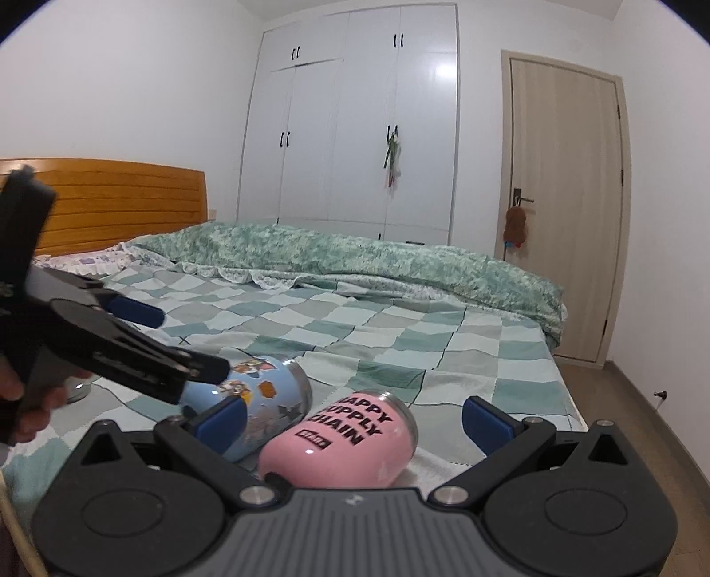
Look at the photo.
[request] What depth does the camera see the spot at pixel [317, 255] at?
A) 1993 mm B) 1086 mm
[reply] B
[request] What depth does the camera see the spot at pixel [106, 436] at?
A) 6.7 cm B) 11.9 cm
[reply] A
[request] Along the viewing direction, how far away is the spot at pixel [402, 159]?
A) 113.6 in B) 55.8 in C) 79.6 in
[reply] C
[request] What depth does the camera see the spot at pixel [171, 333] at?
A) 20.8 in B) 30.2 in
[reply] A
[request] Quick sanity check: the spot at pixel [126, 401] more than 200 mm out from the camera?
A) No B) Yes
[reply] B
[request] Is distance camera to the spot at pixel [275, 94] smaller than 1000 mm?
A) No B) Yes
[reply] A
